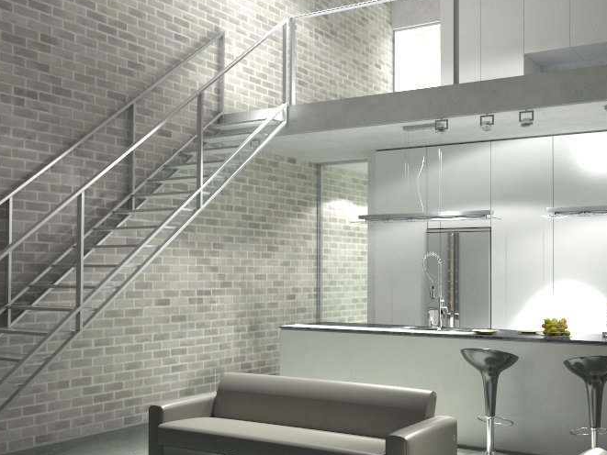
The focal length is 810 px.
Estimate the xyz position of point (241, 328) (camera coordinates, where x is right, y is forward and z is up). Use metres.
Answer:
(-0.72, 9.48, -1.19)

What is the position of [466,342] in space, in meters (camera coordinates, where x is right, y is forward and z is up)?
(1.43, 7.13, -1.01)

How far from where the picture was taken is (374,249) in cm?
979

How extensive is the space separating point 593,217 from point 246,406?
435cm

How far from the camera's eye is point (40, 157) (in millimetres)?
7055

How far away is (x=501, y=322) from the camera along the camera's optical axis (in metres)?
8.92

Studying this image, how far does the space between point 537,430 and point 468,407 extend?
61cm

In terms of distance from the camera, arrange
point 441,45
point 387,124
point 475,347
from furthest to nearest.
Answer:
point 441,45, point 387,124, point 475,347

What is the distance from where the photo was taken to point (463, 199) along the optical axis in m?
9.23

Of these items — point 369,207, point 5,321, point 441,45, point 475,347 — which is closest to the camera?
point 5,321

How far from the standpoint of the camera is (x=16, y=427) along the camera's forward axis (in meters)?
6.74

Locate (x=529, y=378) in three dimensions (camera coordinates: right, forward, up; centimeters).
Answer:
(189, 683, -127)

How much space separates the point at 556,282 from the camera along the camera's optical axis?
8626 millimetres

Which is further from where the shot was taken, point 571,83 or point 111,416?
point 111,416

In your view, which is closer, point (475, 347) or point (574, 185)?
point (475, 347)

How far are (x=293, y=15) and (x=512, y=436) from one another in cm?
616

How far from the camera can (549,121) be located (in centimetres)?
802

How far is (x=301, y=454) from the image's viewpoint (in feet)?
17.0

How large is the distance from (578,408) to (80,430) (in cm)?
434

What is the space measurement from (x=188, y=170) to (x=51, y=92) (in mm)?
1939

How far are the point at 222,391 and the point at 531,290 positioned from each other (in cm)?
393

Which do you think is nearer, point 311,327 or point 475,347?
point 475,347

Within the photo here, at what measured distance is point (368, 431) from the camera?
18.5 feet
